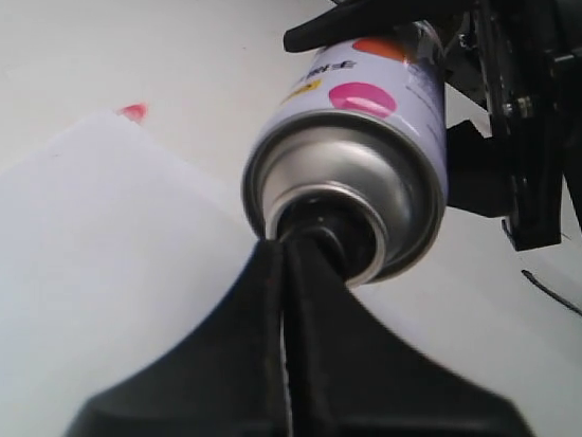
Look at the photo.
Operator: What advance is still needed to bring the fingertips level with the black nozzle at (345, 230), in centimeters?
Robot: 0.9 cm
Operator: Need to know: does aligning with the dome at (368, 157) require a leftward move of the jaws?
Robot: No
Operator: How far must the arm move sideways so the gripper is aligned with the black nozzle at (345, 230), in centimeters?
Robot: 1.3 cm right
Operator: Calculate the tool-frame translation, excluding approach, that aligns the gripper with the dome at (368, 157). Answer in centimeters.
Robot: 2.0 cm right, then 2.7 cm up
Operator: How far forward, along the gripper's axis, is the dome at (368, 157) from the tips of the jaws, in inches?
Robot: 0.8 in
